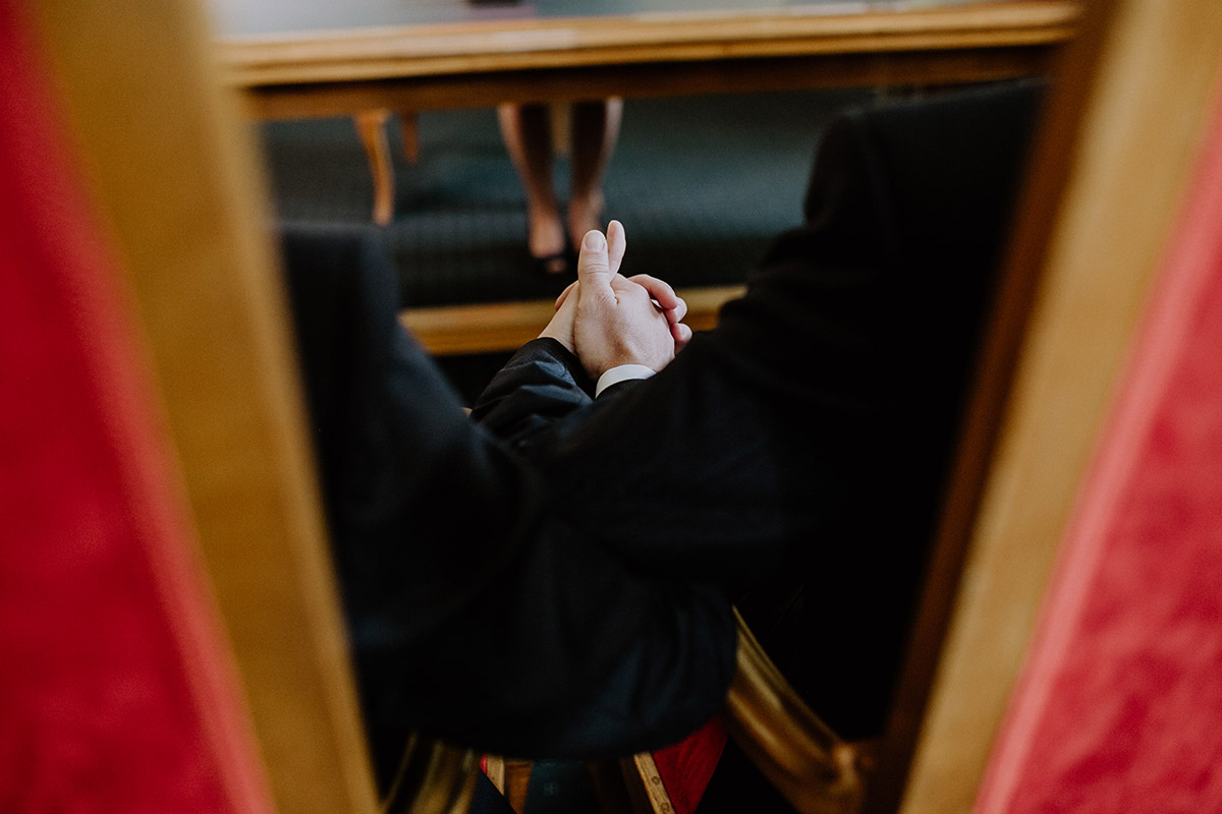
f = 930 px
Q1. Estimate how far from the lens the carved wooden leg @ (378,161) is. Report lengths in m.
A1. 2.270 m from the camera.

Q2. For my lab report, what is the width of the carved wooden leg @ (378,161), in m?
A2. I'd say 0.051 m.

